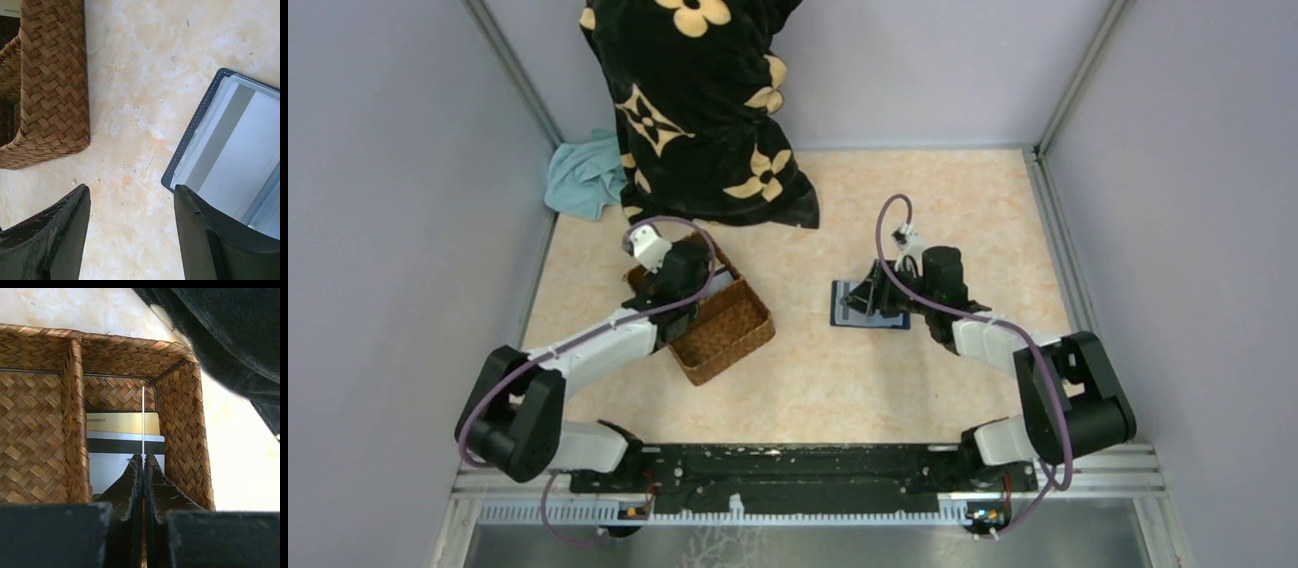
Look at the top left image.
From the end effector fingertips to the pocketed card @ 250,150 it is 3in.
